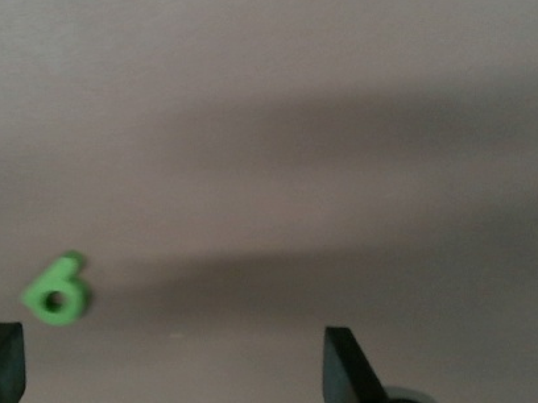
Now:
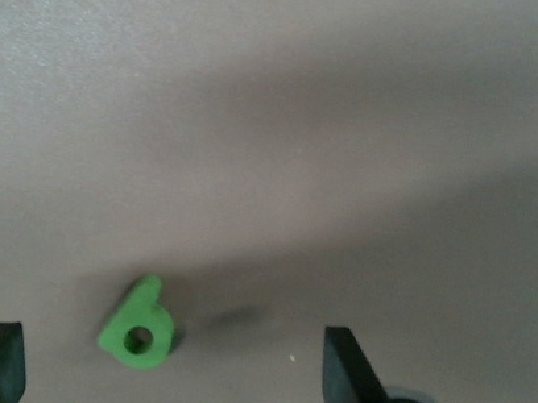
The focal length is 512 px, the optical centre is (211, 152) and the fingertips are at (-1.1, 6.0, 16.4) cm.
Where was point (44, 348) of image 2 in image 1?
out of view
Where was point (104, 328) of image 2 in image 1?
[27, 288]
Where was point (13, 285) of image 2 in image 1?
out of view
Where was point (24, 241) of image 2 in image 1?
out of view
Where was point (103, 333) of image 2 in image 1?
[25, 292]
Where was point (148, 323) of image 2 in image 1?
[65, 289]
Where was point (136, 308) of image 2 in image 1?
[58, 276]
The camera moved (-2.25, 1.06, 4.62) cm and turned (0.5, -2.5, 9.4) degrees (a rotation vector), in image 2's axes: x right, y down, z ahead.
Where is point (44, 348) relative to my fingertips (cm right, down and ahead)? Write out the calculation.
Same point in image 1: out of view, so can't triangulate
Estimated depth ≈ 19.7 cm
Right of the camera = (x − centre x) × depth / focal length = (44 − 211) × 19.7 / 512 = -6.4 cm
Down from the camera = (y − centre y) × depth / focal length = (348 − 152) × 19.7 / 512 = 7.5 cm
Offset = (right, down, depth) − fingertips = (-6.4, 7.5, 19.7) − (-1.1, 6.0, 16.4) = (-5.3, 1.5, 3.3) cm
Would closing now pinch that exact spot? no
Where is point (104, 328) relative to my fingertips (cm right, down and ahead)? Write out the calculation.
Same point in image 1: (27, 288)
Lens distortion: small
With the camera's turn undone = (27, 288) rotated by (-0.5, 2.5, -9.4) degrees = (76, 317)
Parallax in x = 76 − 104 = -28 px
Pixels from centre = 76 − 211 = -135 px
Depth = (focal length × move right − pixels from centre × move ahead) / parallax = (512 × (-2.25) − (-135) × 4.62) / (-28) = (-1152 − (-623.7)) / (-28) = -528.3 / (-28) = 18.9 cm
Right of the camera = (x − centre x) × depth / focal length = (104 − 211) × 18.9 / 512 = -3.9 cm
Down from the camera = (y − centre y) × depth / focal length = (328 − 152) × 18.9 / 512 = 6.5 cm
Offset = (right, down, depth) − fingertips = (-3.9, 6.5, 18.9) − (-1.1, 6.0, 16.4) = (-2.8, 0.5, 2.5) cm
Would closing now pinch that exact spot? no
